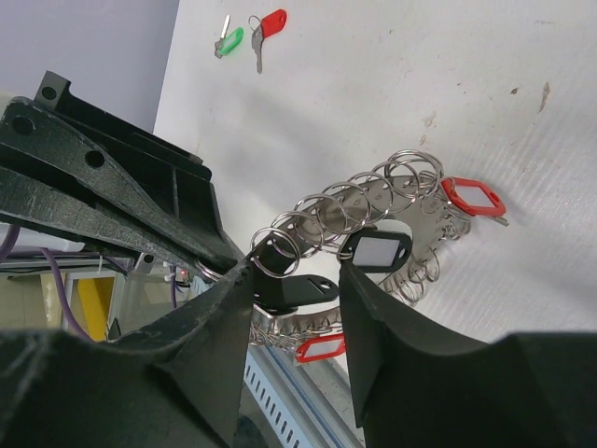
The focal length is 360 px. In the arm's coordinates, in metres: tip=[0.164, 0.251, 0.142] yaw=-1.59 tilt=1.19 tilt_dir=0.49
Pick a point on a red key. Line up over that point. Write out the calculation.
Red key: pixel (469, 195)
Where the gripper would land: (382, 265)
Error right in the image ≈ 0.026 m
Error up in the image ≈ 0.038 m
Image right, in the arm's axes = (cos(yaw), sin(yaw)) = (cos(-1.59), sin(-1.59)) = (-0.019, -1.000)
Image up, in the arm's axes = (-sin(yaw), cos(yaw)) = (1.000, -0.019)
Move = error right · image right + error up · image up = 0.026 · (-0.019, -1.000) + 0.038 · (1.000, -0.019) = (0.038, -0.027) m
Goal = tip + move = (0.164, 0.251) + (0.038, -0.027) = (0.202, 0.224) m
Distance to move = √(0.038² + (-0.027)²) = 0.047 m
Lined up already (within 0.02 m)? 0.047 ≥ 0.02, so no
